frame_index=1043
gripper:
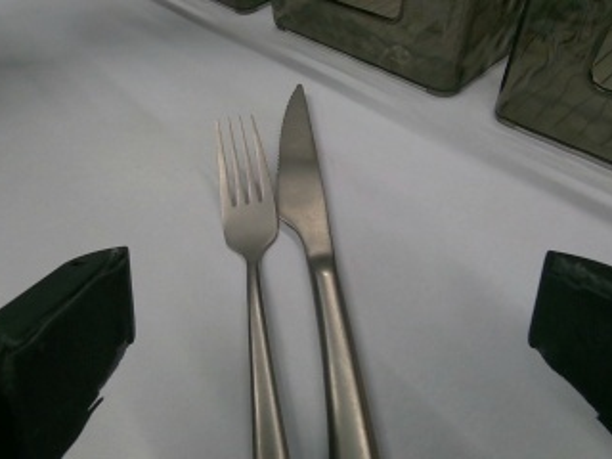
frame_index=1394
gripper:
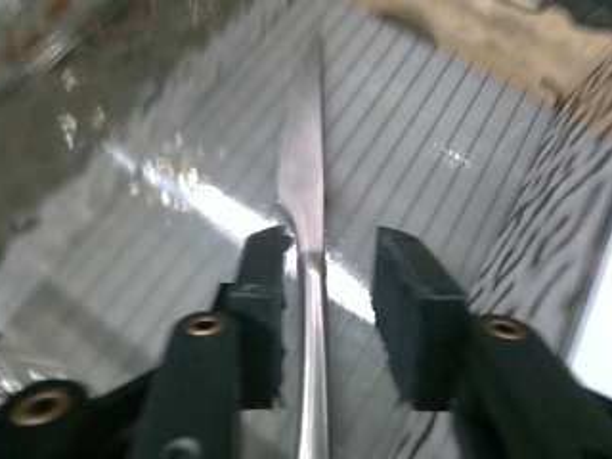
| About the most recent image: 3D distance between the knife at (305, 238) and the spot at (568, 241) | 93 mm |
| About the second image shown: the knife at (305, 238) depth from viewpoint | 175 mm |
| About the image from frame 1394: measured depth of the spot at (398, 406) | 154 mm |
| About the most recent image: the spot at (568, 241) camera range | 123 mm |
